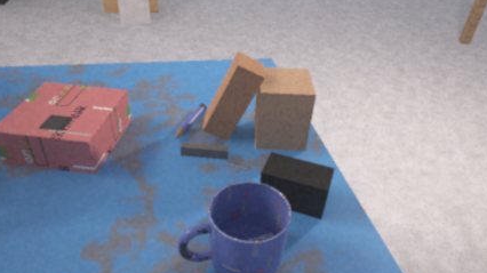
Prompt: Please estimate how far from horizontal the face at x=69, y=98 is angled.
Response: approximately 0 deg

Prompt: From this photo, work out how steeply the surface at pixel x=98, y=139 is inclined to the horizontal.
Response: approximately 89 deg

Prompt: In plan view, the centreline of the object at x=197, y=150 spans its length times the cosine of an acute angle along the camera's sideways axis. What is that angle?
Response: approximately 4 deg

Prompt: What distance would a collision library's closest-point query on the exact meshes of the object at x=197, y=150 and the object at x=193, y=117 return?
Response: approximately 2.4 centimeters

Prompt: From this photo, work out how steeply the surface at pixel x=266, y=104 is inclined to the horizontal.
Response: approximately 90 deg

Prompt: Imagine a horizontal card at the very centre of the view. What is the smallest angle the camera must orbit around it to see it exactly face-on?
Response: approximately 54 deg

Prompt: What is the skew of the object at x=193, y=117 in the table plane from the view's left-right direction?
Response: approximately 70 deg

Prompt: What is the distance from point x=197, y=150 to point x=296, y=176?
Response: approximately 15.9 centimeters

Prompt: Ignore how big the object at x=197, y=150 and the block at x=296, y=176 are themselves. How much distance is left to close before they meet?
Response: approximately 6.9 centimeters

